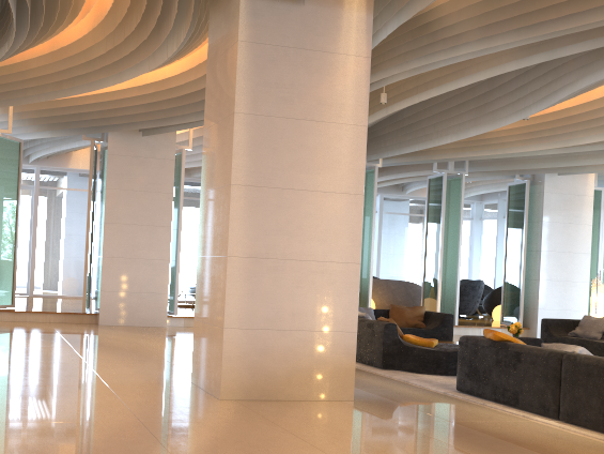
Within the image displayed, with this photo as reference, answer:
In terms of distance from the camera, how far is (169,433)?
21.1 ft

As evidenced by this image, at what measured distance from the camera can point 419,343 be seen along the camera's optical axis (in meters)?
11.5

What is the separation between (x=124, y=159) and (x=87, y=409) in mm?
10700

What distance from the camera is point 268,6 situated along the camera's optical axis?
8426 mm

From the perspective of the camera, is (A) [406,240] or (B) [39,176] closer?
(B) [39,176]

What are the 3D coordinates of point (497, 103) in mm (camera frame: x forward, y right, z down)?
(13865, 2843, -1789)

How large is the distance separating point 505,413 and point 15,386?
14.3 ft

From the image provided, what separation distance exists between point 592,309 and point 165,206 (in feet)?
26.1

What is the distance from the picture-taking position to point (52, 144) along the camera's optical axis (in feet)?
67.3

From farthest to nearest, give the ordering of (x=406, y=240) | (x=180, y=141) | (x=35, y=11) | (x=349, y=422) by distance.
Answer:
(x=406, y=240) → (x=180, y=141) → (x=35, y=11) → (x=349, y=422)

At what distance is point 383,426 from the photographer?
23.5 feet

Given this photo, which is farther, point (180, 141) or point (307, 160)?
point (180, 141)

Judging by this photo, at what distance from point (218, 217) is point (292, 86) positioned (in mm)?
1353

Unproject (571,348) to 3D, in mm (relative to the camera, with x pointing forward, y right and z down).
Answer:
(8251, 2360, 1064)

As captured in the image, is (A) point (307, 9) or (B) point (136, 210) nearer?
(A) point (307, 9)

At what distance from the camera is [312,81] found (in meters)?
8.54

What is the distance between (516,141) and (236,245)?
9914 millimetres

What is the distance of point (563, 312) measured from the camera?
20.4 meters

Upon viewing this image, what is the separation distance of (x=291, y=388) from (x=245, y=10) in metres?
3.34

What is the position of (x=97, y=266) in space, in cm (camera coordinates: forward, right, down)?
(1795, -386, 74)

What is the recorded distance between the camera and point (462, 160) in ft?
61.3

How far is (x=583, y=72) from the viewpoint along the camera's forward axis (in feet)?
36.4

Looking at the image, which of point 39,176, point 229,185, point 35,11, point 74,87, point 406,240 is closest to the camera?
point 229,185
